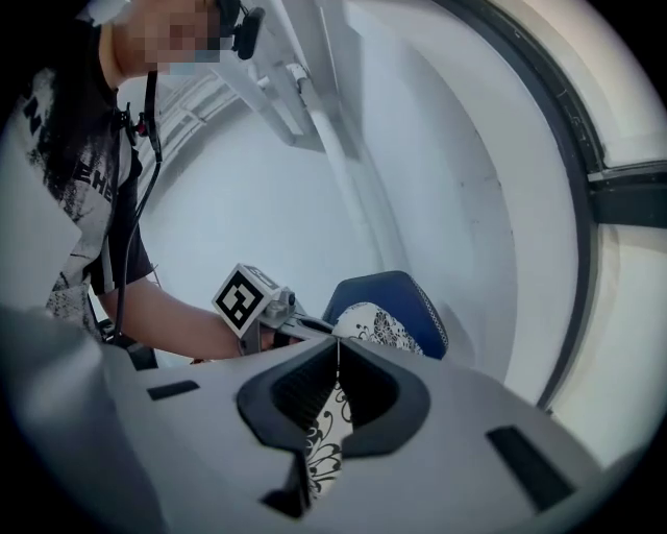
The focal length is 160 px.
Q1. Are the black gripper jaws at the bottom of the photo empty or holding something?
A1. Holding something

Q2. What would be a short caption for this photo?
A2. Gripper holding a black-and-white patterned item

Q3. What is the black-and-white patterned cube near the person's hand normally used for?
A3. It is a marker that lets cameras track position and orientation.

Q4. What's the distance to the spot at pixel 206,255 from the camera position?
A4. 151.7 cm

